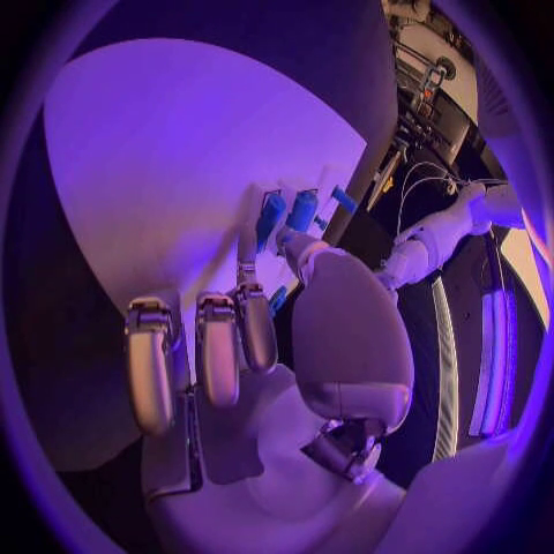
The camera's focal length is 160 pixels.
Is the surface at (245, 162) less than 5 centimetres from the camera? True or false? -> False.
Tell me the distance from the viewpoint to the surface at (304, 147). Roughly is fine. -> 12 centimetres.
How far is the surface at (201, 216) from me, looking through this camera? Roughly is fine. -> 9 centimetres.
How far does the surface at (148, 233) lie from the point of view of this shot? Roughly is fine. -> 7 centimetres.
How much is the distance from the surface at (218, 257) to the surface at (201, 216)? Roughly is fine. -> 4 centimetres.
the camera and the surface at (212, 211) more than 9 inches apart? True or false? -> False.
